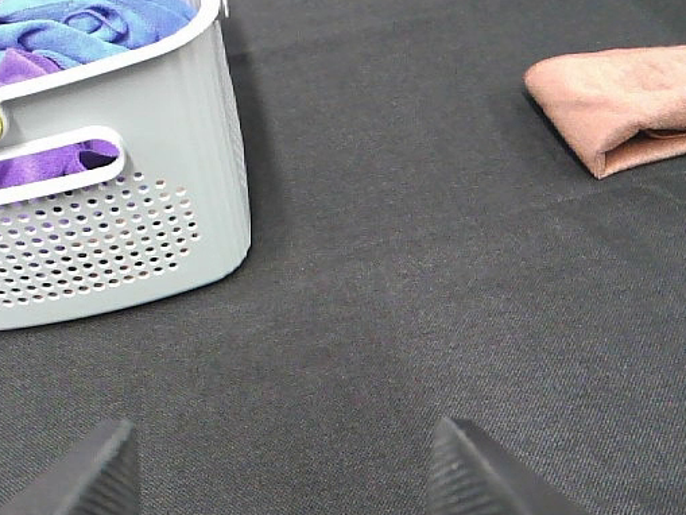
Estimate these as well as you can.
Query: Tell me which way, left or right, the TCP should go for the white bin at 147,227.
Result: left
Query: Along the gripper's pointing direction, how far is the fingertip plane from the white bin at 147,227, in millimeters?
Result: 310 millimeters
